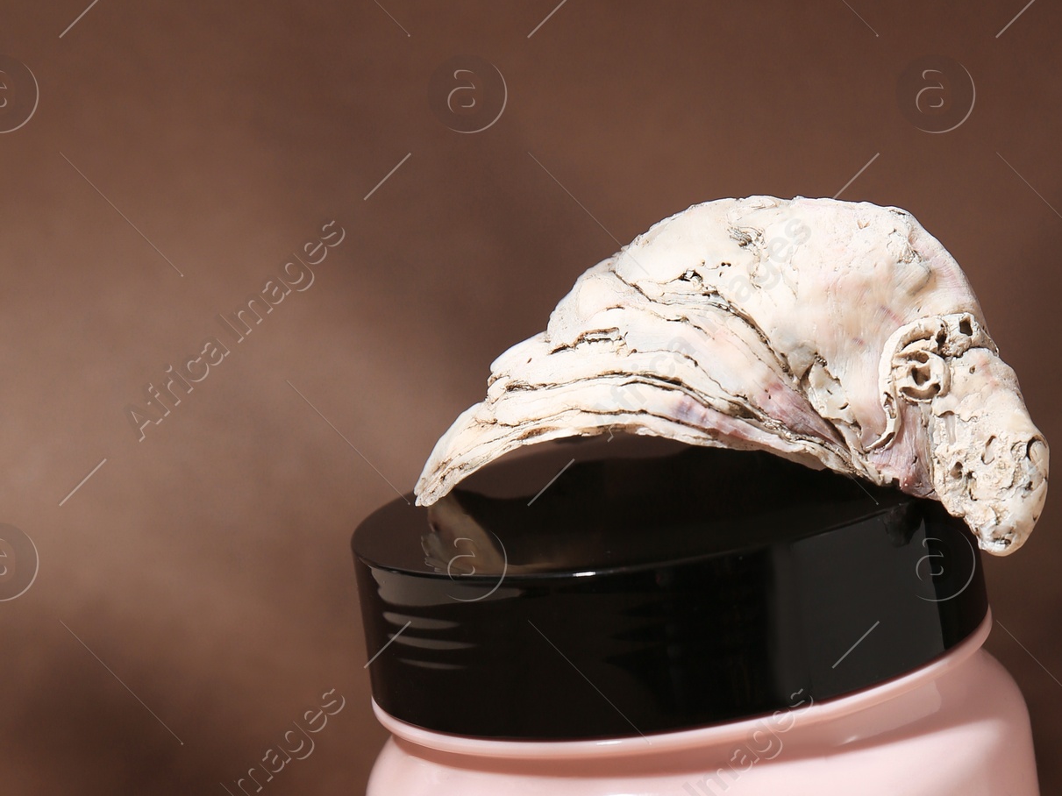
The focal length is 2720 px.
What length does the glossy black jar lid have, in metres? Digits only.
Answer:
0.08
